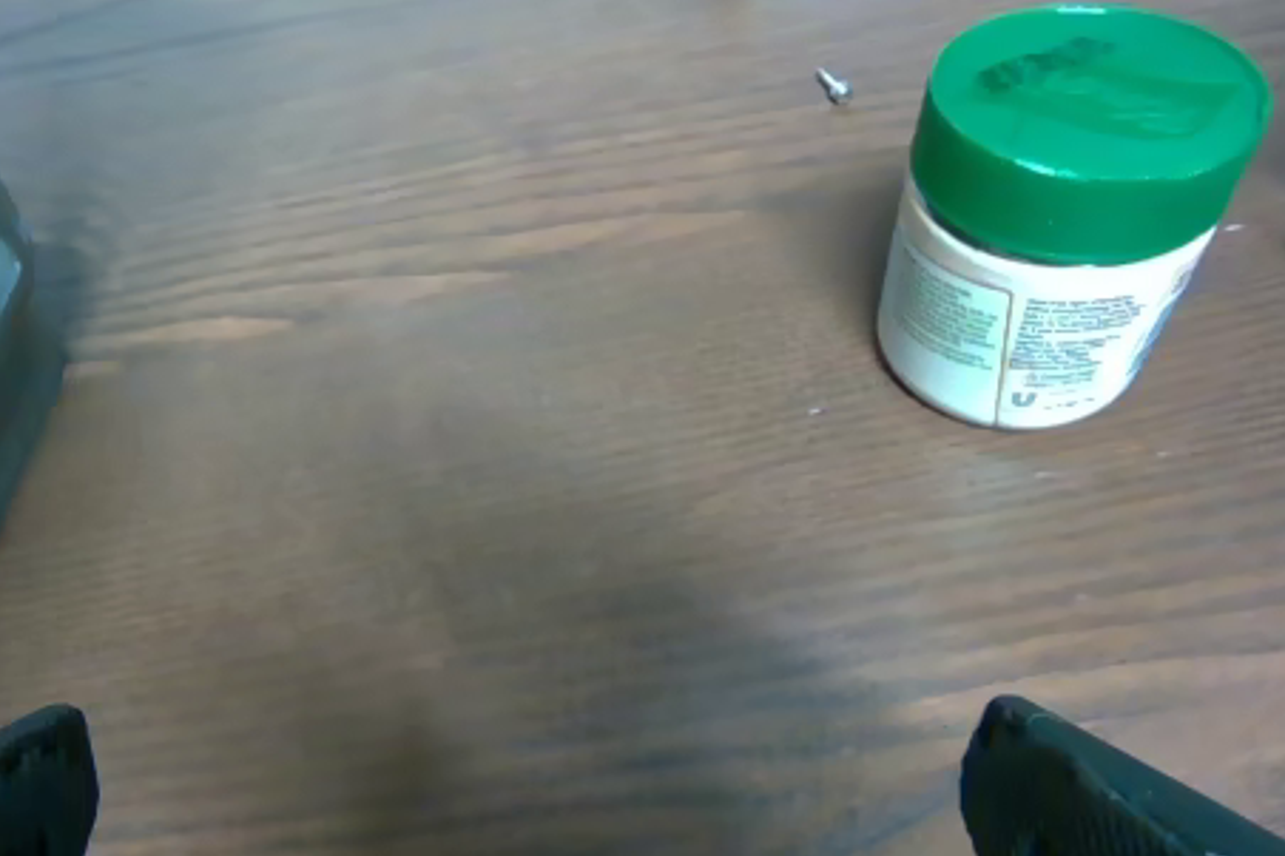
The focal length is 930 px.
the container located at (1095, 106) - width (centimetres) = 6.7
the container located at (1095, 106) camera depth (centimetres) = 19.2
